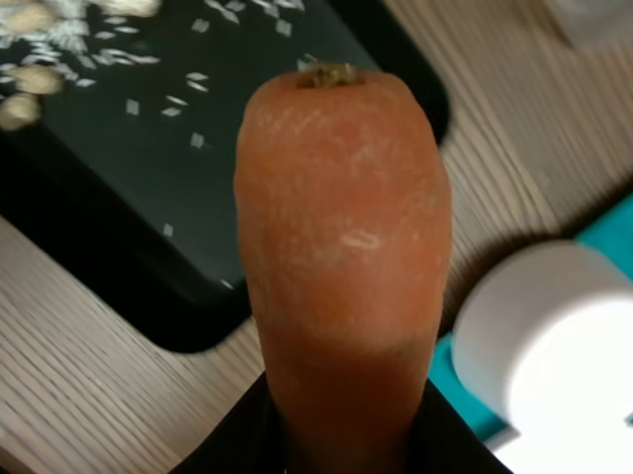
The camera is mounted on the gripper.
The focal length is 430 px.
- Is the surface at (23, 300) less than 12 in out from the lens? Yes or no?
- yes
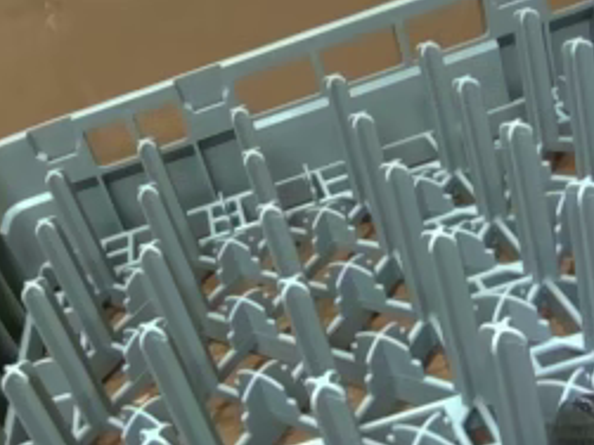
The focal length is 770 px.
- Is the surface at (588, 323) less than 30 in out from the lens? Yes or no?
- yes
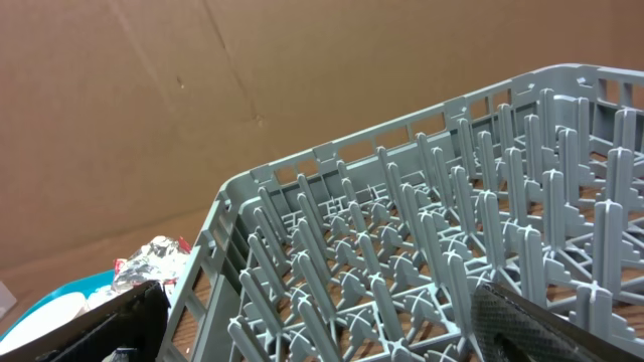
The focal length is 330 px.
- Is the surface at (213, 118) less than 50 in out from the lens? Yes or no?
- yes
